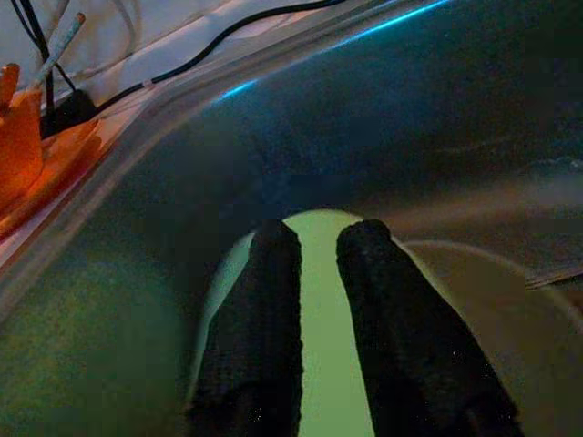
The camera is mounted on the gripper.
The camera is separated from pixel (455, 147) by 0.280 m.
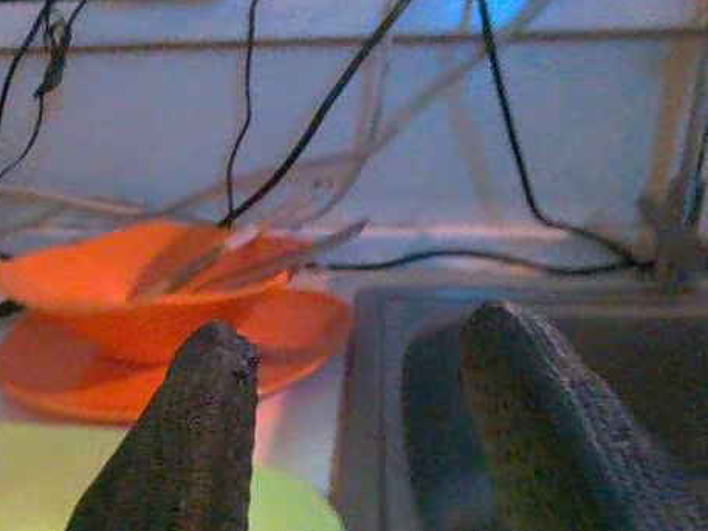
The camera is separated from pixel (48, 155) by 0.560 m.
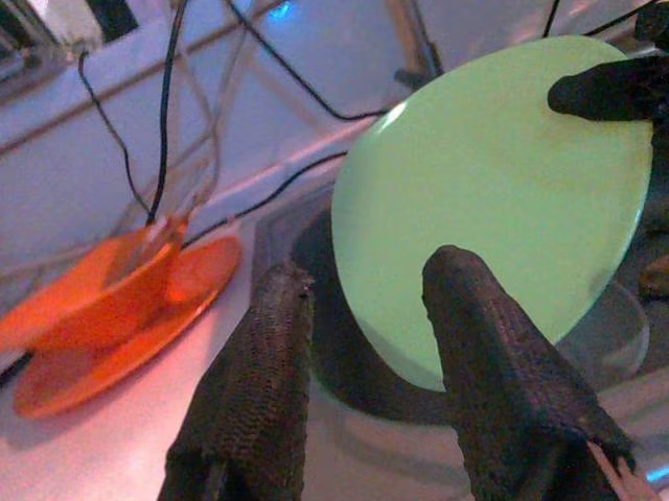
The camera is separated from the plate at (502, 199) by 0.236 m.
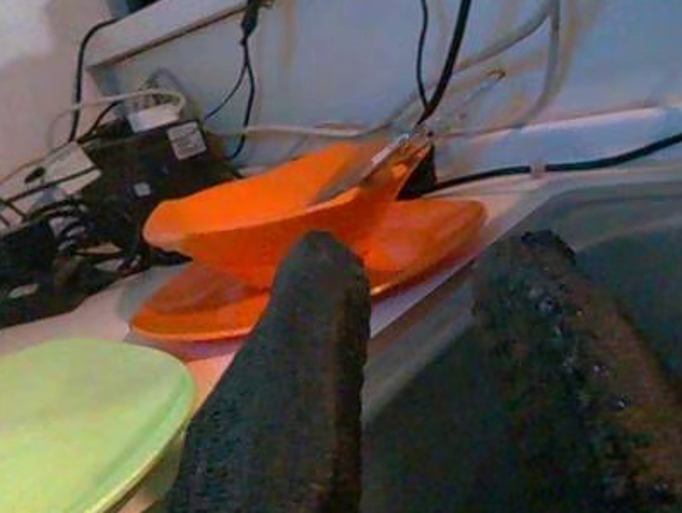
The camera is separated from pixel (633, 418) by 0.061 m.
